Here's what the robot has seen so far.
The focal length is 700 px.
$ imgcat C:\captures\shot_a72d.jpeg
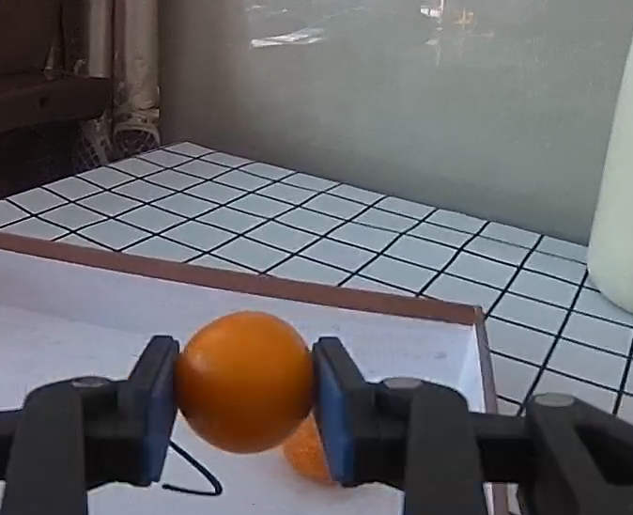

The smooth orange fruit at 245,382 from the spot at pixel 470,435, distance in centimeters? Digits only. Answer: 5.5
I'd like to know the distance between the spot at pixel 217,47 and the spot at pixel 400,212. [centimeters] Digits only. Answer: 28.9
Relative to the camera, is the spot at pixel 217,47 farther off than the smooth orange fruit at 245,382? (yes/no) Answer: yes
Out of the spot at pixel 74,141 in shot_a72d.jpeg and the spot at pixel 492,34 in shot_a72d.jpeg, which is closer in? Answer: spot at pixel 492,34 in shot_a72d.jpeg
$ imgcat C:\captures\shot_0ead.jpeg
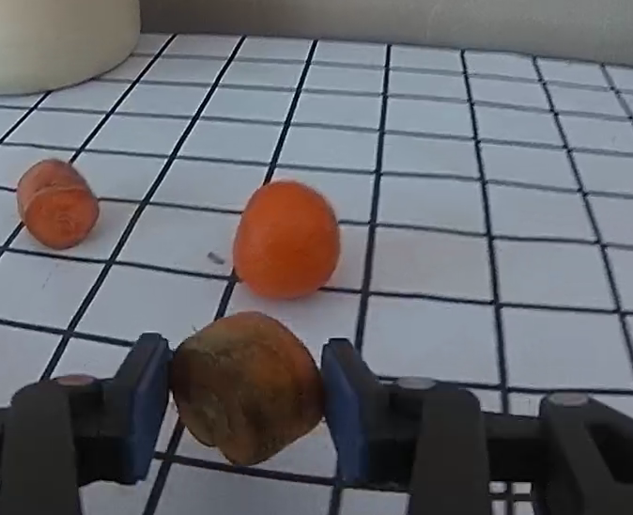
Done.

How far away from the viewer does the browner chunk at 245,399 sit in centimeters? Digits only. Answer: 12.8
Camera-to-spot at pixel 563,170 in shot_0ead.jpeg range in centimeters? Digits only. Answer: 32.1
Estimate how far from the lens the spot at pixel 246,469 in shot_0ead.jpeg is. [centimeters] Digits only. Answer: 18.9
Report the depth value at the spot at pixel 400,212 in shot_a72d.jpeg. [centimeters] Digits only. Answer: 58.3
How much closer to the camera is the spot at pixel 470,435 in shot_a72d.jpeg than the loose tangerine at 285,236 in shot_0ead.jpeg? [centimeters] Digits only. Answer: 14.1
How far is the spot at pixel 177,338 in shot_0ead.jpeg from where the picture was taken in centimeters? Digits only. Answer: 22.9
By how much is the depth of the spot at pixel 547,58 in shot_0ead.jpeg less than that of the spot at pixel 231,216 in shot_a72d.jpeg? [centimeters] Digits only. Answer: 8.6
